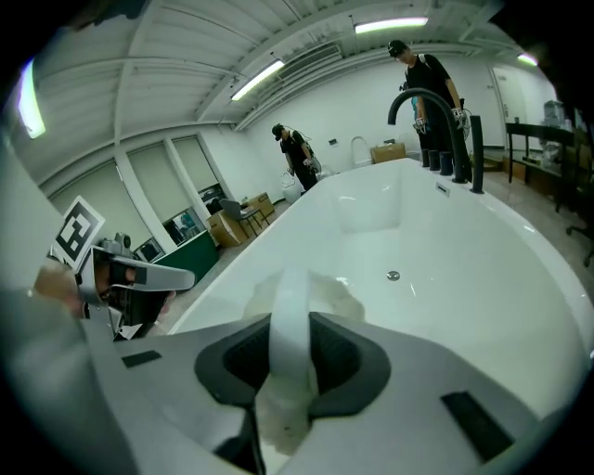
What distance is point x=303, y=243 from the camera at?
Options: 0.19 meters | 0.70 meters | 0.36 meters
Answer:
0.70 meters
Measure the straight-line distance from point x=178, y=313 to point x=315, y=146.
Options: 1.92 meters | 4.04 meters
Answer:
4.04 meters
Could you tell me how far apart point x=256, y=121 and point x=414, y=307 really are?
Options: 4.59 meters | 9.98 meters
Answer:
4.59 meters
in the picture how much farther away point x=315, y=146 is than point x=178, y=313
Options: 3.62 meters | 1.68 meters | 7.79 meters | 0.78 meters
Answer:
1.68 meters
i need the depth for point x=256, y=121
Options: 5.09 meters | 2.97 meters
Answer:
2.97 meters
At what distance from the camera does point x=236, y=172 appear?
Options: 1.86 meters | 4.87 meters | 3.01 meters | 7.87 meters
Answer:
3.01 meters
depth from camera for point x=414, y=307
Options: 0.24 meters | 0.45 meters
Answer:
0.45 meters
What distance separates point x=238, y=301 from the camera?
Options: 0.37 meters | 0.74 meters
Answer:
0.37 meters
